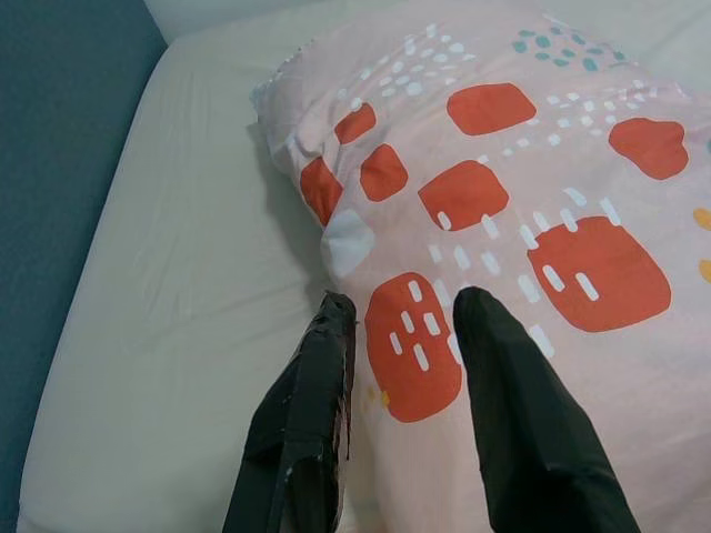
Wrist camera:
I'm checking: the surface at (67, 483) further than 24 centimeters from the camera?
yes

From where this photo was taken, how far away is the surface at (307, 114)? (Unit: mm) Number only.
439

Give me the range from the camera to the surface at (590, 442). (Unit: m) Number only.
0.064

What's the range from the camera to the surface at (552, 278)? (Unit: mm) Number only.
259

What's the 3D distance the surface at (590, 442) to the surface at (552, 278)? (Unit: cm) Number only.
21.1

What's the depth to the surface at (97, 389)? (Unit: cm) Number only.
48.1

